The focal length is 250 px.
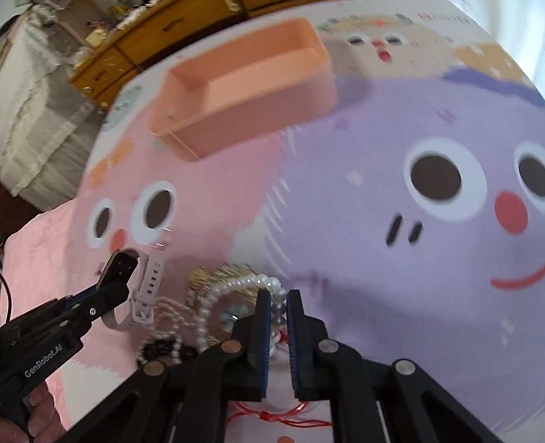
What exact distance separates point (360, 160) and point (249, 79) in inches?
6.66

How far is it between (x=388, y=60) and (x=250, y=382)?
0.933 feet

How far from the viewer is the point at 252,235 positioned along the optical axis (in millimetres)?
186

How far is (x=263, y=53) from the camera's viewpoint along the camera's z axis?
0.250 metres

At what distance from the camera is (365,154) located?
0.575 feet

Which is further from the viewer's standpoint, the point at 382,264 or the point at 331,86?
the point at 331,86

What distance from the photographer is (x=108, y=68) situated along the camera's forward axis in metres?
0.738

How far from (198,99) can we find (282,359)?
28.9cm

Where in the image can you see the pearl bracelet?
(234, 285)

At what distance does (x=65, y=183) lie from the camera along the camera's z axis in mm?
1240

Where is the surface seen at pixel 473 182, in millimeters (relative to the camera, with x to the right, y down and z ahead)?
(145, -30, 137)

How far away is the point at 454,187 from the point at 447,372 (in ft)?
0.410

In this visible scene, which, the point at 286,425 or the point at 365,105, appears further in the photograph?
the point at 365,105

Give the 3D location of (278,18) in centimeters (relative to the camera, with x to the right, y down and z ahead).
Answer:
(0.8, -32.5, 30.5)

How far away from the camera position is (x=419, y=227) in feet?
0.472

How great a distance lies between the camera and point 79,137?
946 mm

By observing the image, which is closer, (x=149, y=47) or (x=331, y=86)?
(x=331, y=86)

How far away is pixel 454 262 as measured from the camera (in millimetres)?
127
